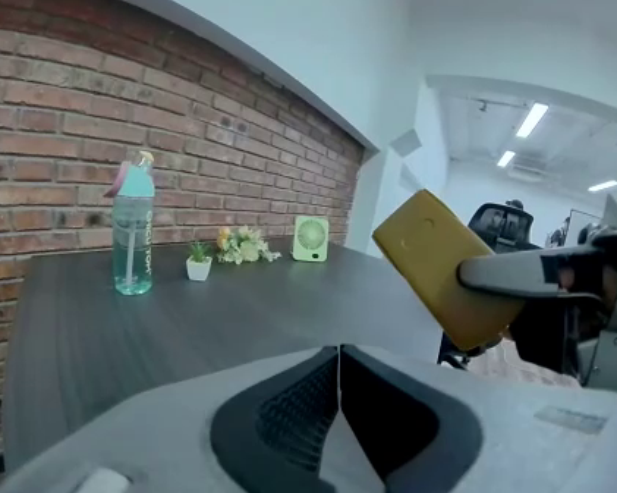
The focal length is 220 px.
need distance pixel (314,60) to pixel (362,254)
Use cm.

91.9 centimeters

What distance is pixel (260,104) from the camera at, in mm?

810 millimeters

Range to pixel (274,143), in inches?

36.8 inches

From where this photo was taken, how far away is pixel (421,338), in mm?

423 millimeters

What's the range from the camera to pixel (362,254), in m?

1.086 meters

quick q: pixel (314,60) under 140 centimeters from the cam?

Yes

